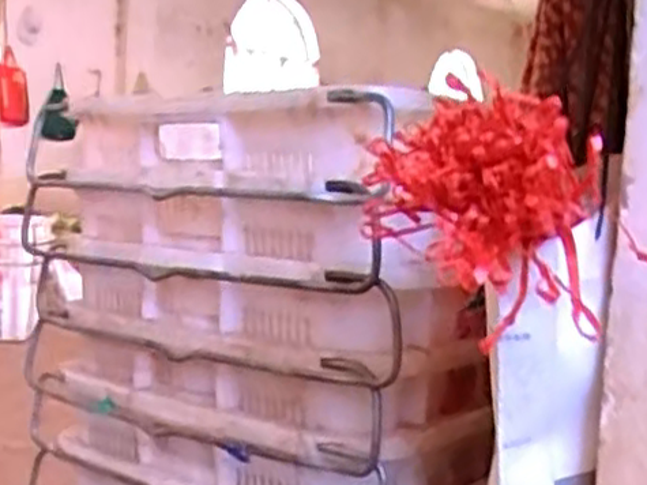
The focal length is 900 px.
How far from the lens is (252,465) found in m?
0.891

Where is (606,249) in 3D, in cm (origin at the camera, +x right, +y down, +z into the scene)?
(20.0, 0.5, 63.6)

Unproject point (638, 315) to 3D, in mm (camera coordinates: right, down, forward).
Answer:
(215, 50, 617)

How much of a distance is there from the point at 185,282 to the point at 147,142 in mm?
155

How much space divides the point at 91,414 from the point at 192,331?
0.579 ft

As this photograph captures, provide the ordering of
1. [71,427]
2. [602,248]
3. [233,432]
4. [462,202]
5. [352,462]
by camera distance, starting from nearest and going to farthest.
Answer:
1. [462,202]
2. [602,248]
3. [352,462]
4. [233,432]
5. [71,427]

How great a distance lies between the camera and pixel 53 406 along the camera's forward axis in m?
1.029

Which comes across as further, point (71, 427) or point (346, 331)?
point (71, 427)

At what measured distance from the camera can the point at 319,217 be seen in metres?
0.815

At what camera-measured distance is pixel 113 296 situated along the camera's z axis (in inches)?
39.51

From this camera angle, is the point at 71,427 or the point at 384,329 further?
the point at 71,427

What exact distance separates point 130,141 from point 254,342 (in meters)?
0.279

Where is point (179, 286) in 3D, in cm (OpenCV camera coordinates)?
(-14.8, 4.5, 91.6)

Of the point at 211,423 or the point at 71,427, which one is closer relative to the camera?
the point at 211,423

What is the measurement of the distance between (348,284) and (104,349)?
0.347 metres

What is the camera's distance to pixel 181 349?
0.919 meters

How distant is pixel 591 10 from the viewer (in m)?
0.856

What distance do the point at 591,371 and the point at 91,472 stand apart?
0.641 metres

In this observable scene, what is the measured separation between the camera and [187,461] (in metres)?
0.934

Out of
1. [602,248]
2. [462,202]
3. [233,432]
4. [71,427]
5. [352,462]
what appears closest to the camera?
[462,202]

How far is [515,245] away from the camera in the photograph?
54.6 centimetres

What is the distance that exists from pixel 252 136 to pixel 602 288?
371mm

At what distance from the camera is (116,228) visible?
3.299ft
